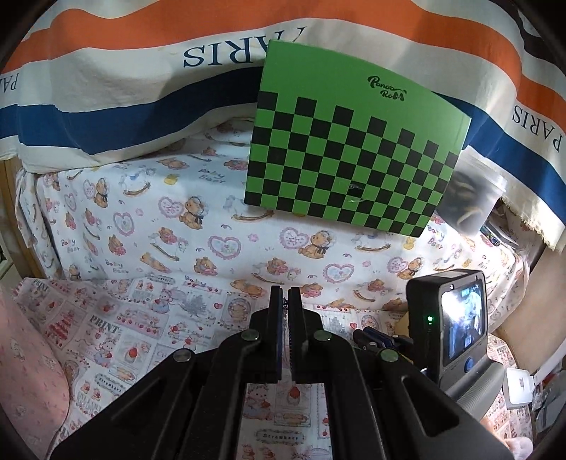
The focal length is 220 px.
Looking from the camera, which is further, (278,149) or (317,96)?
(278,149)

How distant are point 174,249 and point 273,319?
0.190 metres

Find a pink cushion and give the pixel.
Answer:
[25,372]

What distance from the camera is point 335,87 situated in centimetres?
11.7

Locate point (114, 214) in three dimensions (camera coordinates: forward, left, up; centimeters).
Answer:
(20.3, 20.0, 2.6)

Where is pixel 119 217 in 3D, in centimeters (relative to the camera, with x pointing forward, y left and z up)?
(20.5, 19.3, 2.2)

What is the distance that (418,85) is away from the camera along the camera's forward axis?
10.5 centimetres

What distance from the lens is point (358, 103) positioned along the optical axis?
0.398ft

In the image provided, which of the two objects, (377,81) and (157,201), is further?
(157,201)

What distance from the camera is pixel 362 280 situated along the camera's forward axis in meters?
0.252

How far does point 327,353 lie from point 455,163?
18.5cm

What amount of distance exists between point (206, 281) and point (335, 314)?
6.78 inches

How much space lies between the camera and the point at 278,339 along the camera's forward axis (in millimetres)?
80

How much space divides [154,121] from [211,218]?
0.126m

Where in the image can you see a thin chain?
(284, 313)

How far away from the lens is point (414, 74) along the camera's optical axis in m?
0.188

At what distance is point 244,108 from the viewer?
0.798 ft

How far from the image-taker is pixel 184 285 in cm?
26.0

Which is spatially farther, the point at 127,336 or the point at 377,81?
the point at 127,336

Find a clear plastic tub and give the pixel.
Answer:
(474,198)
